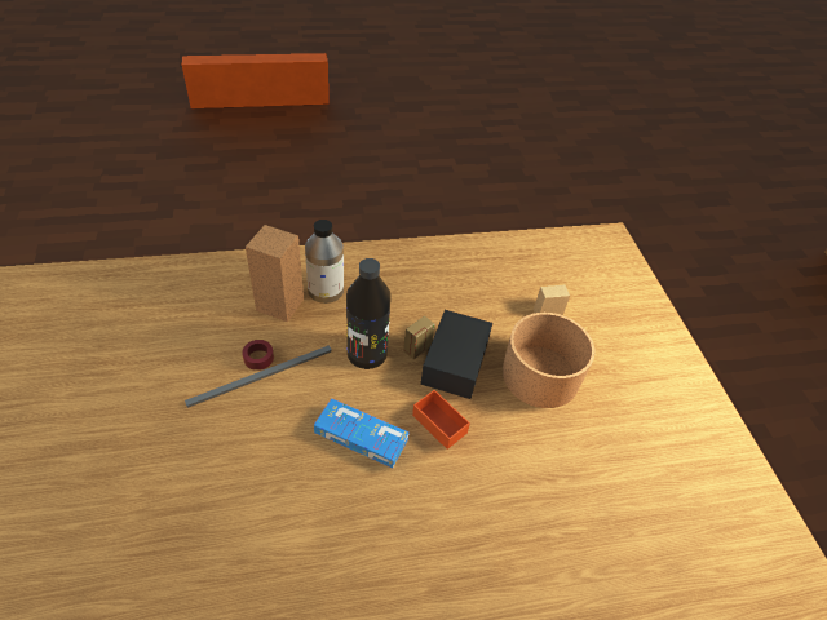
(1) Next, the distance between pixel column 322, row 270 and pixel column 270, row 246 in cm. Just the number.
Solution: 10.5
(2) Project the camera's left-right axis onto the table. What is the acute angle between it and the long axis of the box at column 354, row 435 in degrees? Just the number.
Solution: 25
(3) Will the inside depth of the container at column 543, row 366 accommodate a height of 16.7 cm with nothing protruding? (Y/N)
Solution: N.
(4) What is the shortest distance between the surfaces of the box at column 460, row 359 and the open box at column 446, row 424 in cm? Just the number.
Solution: 2.2
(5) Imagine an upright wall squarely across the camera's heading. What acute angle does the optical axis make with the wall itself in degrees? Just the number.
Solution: 42
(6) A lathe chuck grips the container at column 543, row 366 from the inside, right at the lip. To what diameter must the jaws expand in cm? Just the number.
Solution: 12.1
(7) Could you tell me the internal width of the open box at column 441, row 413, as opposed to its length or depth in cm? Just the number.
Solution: 4.0
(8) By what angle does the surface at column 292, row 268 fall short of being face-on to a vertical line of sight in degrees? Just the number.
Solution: 90
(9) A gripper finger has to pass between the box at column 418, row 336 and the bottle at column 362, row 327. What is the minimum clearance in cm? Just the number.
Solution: 2.7
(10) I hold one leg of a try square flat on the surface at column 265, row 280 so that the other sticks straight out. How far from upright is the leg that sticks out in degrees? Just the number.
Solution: 90
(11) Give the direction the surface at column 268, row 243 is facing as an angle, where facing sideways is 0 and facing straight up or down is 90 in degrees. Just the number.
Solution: 90
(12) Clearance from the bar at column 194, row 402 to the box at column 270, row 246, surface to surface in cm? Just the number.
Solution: 8.0
